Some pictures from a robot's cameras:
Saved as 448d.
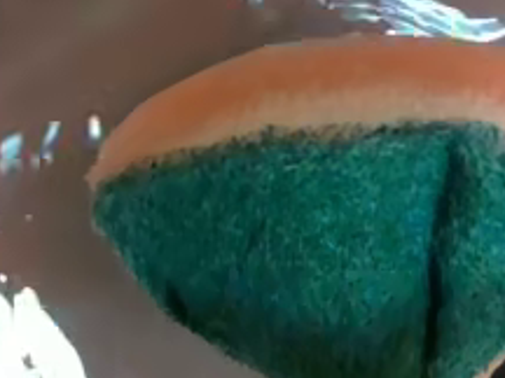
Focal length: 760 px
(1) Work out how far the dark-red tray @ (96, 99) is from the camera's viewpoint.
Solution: 0.19 metres.
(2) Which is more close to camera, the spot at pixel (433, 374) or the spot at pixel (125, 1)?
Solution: The spot at pixel (433, 374).
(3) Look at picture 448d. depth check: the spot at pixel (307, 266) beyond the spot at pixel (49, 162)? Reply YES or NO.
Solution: NO.
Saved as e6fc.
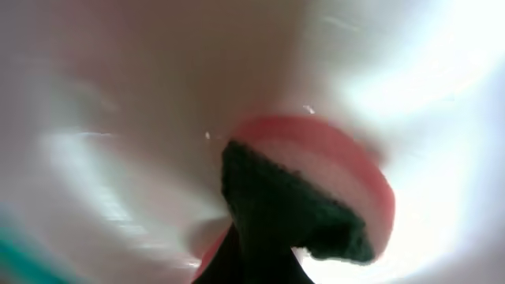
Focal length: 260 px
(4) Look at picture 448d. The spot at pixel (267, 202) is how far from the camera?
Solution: 0.07 metres.
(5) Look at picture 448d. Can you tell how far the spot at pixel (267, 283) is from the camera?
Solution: 0.08 metres.
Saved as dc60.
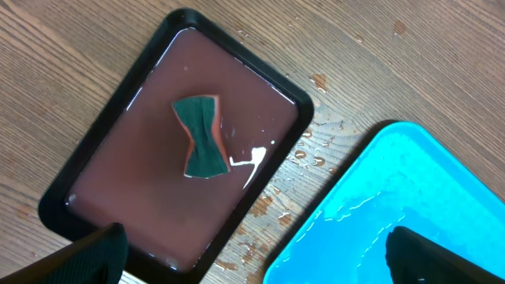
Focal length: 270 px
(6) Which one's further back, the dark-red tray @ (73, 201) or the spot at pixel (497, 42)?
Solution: The spot at pixel (497, 42).
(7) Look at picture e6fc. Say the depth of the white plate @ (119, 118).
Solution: 0.08 metres.
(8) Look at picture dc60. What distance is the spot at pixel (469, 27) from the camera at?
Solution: 0.36 metres.
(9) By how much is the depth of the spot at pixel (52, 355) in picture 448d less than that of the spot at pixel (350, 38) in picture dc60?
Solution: 0.12 metres.
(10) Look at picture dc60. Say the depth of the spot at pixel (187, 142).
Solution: 0.32 metres.
